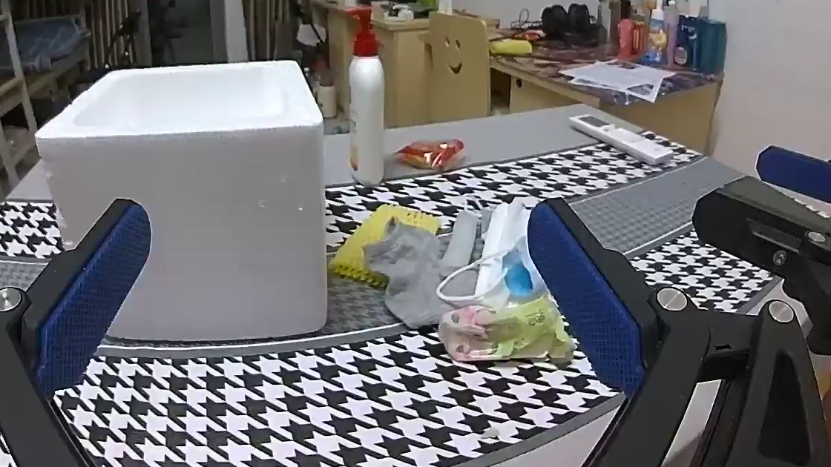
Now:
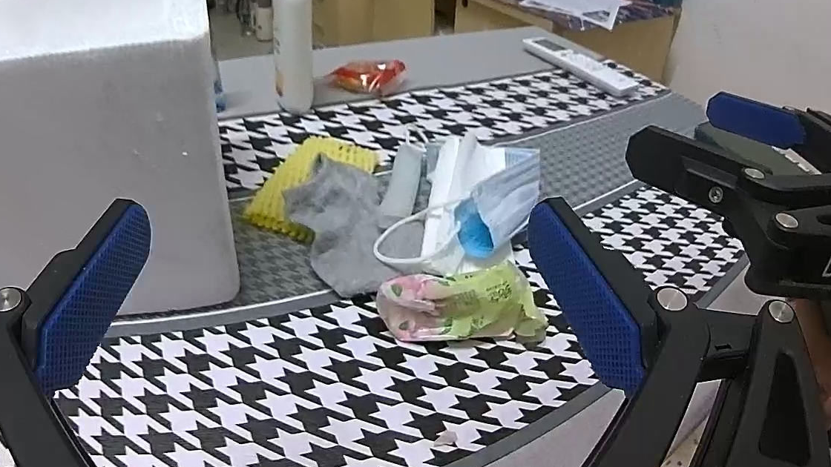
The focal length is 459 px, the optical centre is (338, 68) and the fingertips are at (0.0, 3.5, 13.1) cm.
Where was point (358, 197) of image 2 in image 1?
[424, 252]
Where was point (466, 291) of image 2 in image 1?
[509, 318]
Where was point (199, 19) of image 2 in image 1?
[314, 110]
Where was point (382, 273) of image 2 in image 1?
[443, 308]
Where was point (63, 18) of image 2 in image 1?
[173, 97]
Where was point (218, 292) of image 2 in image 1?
[308, 324]
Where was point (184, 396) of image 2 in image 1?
[279, 401]
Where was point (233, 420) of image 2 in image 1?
[320, 419]
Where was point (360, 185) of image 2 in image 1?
[425, 243]
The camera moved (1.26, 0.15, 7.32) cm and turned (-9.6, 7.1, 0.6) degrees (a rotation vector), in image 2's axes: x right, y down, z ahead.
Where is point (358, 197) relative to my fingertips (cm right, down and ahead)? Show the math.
In image 1: (424, 252)
Lens distortion: too large to triangulate
Estimated depth ≈ 30.7 cm
Right of the camera ≈ 1.4 cm
Down from the camera ≈ 8.9 cm
Offset = (right, down, depth) − fingertips = (1.4, 8.9, 30.7) − (0.0, 3.5, 13.1) = (1.4, 5.4, 17.6) cm
Between the fingers? no
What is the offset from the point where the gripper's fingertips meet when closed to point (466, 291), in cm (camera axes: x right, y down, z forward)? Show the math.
In image 1: (509, 318)
Lens distortion: too large to triangulate
Estimated depth ≈ 19.7 cm
Right of the camera ≈ 6.2 cm
Down from the camera ≈ 10.8 cm
Offset = (right, down, depth) − fingertips = (6.2, 10.8, 19.7) − (0.0, 3.5, 13.1) = (6.2, 7.3, 6.6) cm
Between the fingers? no
